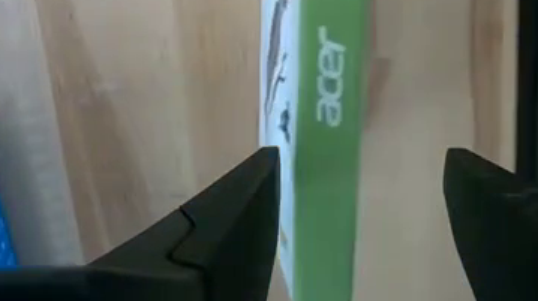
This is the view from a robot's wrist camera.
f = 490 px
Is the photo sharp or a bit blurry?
A bit blurry
The flat green-and-white box at (324, 66) is the target. How far do I shift sideways and vertically to align, in cm? Reply in plain English.
The offset is 0.9 cm left and 2.5 cm up.
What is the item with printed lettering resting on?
A light wooden surface
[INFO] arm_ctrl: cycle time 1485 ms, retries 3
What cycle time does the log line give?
1485 ms
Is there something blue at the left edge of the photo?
Yes, part of something blue shows at the left edge.
